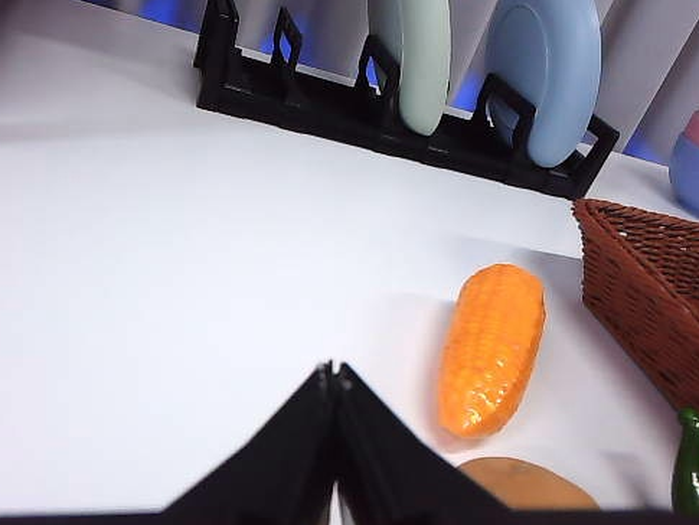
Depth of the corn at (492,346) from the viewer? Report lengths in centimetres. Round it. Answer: Depth: 31 centimetres.
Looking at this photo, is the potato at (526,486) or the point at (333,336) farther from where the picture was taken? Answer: That's the point at (333,336).
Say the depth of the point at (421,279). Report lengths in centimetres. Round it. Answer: Roughly 44 centimetres from the viewpoint.
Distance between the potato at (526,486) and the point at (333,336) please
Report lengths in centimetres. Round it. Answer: Roughly 16 centimetres in a straight line.
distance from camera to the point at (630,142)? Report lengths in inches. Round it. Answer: 38 inches.
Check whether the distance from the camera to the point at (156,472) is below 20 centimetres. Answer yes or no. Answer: no
